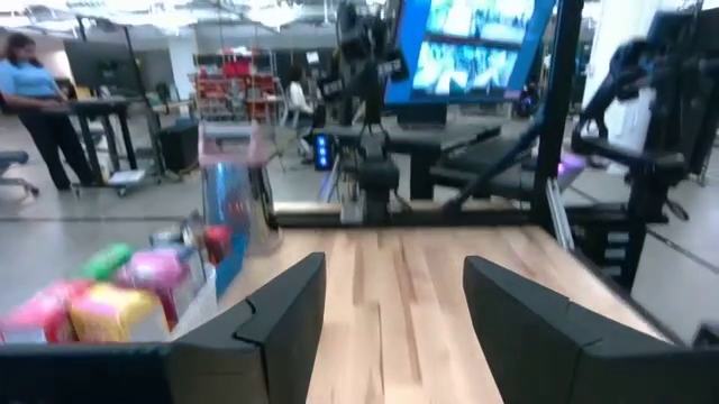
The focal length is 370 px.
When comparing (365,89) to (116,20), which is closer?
(365,89)

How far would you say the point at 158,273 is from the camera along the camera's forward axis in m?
0.392

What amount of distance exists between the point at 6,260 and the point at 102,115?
1179 millimetres

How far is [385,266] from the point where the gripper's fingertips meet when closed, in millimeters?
455

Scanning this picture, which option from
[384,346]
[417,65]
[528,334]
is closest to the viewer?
[528,334]

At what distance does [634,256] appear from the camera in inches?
33.81

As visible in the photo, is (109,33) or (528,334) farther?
(109,33)

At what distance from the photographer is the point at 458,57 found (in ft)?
3.653

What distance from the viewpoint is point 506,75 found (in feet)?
4.101

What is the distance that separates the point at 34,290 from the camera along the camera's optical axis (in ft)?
6.036

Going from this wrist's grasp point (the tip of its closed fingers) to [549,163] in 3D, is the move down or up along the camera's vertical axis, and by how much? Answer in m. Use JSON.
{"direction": "up", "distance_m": 0.105}

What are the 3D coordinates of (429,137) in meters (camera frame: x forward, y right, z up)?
(1.124, 0.207, 0.210)

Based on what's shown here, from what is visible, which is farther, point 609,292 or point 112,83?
point 112,83

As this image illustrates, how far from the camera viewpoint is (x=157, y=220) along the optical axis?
249.6cm

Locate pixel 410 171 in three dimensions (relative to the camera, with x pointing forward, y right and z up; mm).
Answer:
(1114, 146, 105)

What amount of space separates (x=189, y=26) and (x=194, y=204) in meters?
1.998

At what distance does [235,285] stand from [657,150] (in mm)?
914

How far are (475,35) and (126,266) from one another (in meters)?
1.096

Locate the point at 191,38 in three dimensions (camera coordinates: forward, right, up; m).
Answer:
(3.613, -1.713, 1.670)

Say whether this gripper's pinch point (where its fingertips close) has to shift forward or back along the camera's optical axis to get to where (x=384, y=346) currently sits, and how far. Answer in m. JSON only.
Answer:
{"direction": "forward", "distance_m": 0.304}

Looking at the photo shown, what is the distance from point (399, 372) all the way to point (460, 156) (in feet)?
2.652

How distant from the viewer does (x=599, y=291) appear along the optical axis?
1.619 ft

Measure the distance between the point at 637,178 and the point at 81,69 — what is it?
3.320 metres

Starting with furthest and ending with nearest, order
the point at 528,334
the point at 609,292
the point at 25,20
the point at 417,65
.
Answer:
1. the point at 25,20
2. the point at 417,65
3. the point at 609,292
4. the point at 528,334

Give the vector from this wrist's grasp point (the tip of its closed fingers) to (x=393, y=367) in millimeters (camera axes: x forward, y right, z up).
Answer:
(278, 23, -154)

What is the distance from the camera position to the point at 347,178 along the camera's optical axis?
0.795 meters

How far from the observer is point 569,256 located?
57.3 cm
